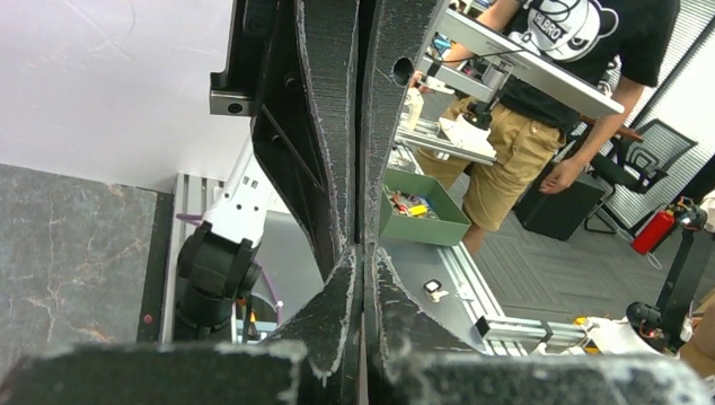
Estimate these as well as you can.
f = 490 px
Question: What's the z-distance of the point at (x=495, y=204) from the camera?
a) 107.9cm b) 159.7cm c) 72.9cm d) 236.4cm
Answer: b) 159.7cm

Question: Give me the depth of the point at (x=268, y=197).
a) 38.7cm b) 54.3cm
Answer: b) 54.3cm

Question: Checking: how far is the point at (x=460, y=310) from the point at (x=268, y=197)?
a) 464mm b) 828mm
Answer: a) 464mm

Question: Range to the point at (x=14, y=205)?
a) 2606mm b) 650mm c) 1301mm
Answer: b) 650mm

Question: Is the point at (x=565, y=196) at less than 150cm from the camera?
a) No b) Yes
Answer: a) No

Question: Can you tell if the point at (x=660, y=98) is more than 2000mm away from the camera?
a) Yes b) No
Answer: a) Yes

